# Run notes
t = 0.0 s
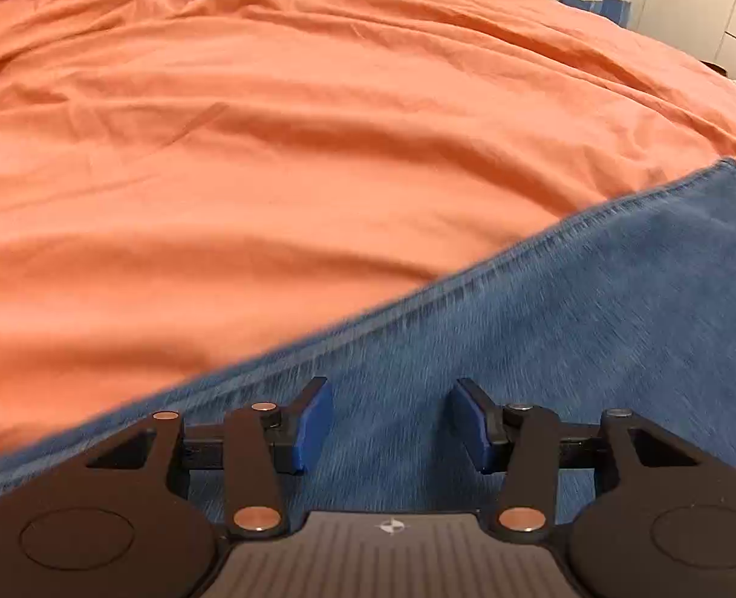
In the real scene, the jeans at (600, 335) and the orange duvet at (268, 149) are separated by 21 cm, point to point.
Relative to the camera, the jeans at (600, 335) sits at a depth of 18 cm.
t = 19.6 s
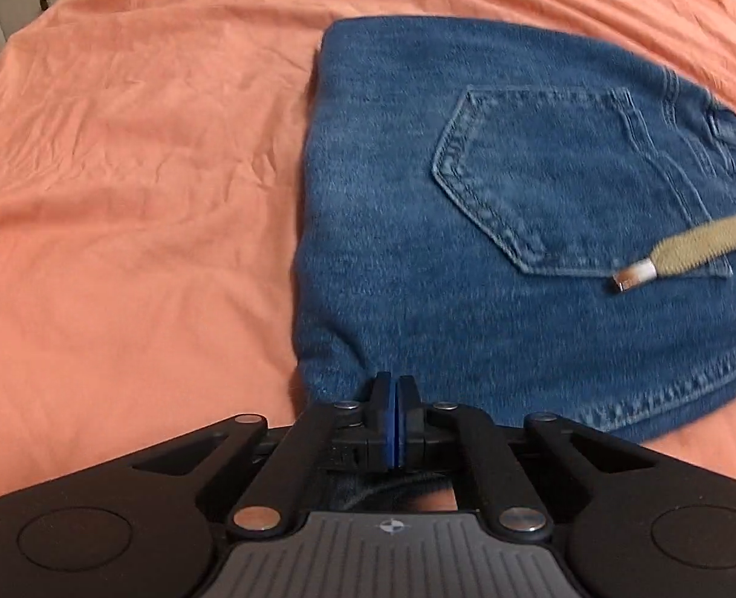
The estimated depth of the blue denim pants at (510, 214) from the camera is 17 cm.
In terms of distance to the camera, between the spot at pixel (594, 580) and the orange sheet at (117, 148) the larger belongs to the orange sheet at (117, 148).
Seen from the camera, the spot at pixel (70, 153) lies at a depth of 19 cm.
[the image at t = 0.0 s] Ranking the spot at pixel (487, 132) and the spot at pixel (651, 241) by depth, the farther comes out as the spot at pixel (487, 132).
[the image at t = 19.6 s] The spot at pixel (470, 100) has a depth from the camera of 21 cm.
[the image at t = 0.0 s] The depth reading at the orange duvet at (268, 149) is 26 cm.
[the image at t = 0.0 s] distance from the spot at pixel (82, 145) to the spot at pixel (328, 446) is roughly 27 cm
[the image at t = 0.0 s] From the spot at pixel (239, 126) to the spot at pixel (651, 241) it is 26 cm.
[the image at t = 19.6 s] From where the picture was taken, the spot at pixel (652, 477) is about 6 cm away.
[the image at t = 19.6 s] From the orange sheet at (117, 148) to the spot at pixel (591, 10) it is 42 cm.
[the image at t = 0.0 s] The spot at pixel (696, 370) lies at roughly 17 cm from the camera.
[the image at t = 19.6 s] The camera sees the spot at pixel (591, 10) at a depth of 33 cm.
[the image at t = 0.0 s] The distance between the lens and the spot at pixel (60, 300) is 18 cm.
